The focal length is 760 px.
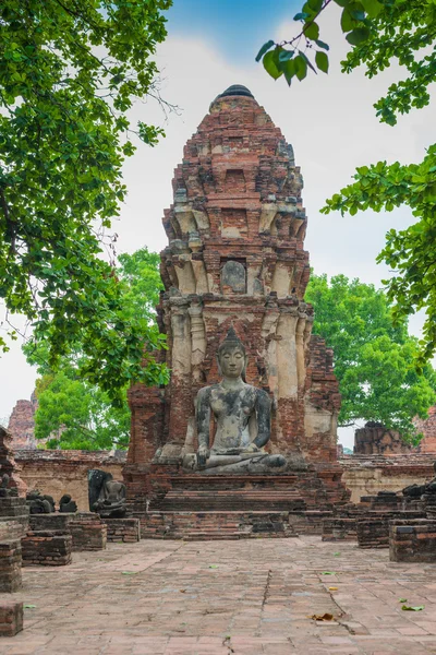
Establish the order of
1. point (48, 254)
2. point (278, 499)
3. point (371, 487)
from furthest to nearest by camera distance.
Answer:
1. point (371, 487)
2. point (278, 499)
3. point (48, 254)

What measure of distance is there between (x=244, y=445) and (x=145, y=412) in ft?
11.8

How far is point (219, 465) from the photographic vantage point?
1577 centimetres

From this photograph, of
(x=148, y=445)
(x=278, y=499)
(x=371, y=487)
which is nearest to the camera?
(x=278, y=499)

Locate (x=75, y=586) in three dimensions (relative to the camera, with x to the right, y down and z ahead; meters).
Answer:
(-1.15, 2.09, 6.16)

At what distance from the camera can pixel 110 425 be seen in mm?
28375

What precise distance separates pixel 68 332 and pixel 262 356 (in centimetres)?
859

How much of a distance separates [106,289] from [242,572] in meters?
4.53

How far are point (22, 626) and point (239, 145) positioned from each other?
1747 cm

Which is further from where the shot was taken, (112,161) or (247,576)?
(112,161)

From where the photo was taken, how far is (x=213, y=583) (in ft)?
20.2

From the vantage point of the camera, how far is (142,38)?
33.2ft

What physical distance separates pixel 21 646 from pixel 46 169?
693cm

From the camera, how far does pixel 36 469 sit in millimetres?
24625

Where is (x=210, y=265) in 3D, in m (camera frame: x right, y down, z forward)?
(-0.17, -1.51, 18.72)

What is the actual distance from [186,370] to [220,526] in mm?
6771

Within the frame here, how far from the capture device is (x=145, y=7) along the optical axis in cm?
980

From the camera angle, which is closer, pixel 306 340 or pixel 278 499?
pixel 278 499

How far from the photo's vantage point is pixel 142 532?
12195 mm

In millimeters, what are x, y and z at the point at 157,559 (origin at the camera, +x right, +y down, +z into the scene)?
(-658, 2518, 8305)

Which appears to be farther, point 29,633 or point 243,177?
point 243,177

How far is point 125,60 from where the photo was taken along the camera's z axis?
10.6m

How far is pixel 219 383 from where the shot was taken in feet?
56.7
